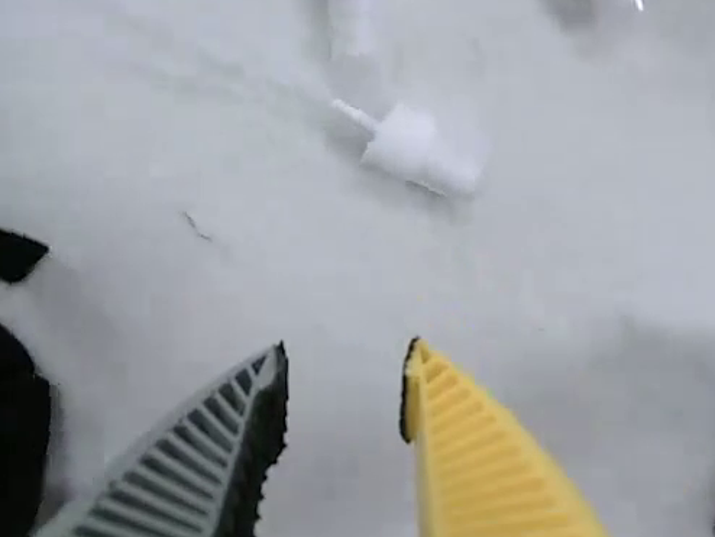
How far back from the lens is pixel (390, 472) in m? Round it. 0.28 m
How far back from the lens is pixel (698, 107) in m? Round it. 0.22 m
How far back from the lens is pixel (311, 120) in m? Round it. 0.25 m
How far back from the lens is pixel (578, 329) in m? Round it. 0.25 m
How far back from the lens is pixel (272, 306) in m? Round it. 0.27 m
How far back from the lens is pixel (598, 3) in m? Round it. 0.22 m
Based on this photo, what's the distance between pixel (311, 120) and pixel (272, 306) in m? Round it. 0.08 m
